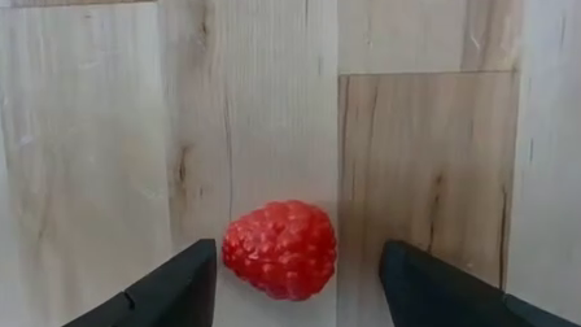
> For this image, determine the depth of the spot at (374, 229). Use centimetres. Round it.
11 centimetres
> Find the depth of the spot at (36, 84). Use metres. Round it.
0.10 metres
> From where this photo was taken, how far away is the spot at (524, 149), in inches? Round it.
4 inches
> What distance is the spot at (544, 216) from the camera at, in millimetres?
107 millimetres
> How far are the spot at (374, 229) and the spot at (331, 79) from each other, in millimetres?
39 millimetres
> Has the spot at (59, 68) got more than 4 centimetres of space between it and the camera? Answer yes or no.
yes
